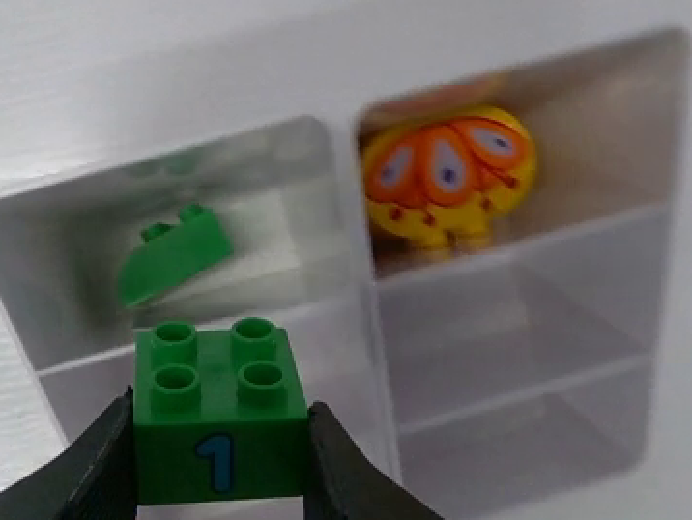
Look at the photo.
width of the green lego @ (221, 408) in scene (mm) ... 32
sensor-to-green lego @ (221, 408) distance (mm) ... 139
